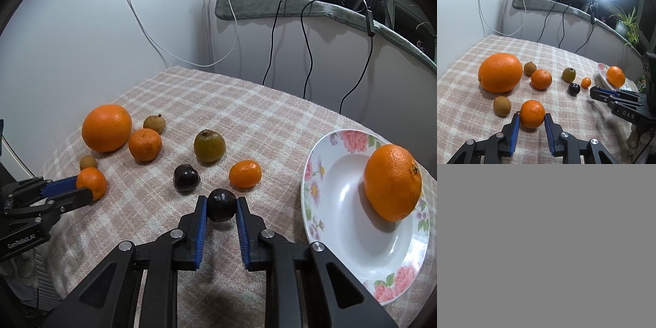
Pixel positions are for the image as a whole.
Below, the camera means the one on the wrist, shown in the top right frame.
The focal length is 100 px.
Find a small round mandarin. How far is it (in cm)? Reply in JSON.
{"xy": [532, 113], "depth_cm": 11.2}
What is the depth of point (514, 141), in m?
0.08
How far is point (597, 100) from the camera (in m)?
0.20
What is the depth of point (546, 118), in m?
0.11
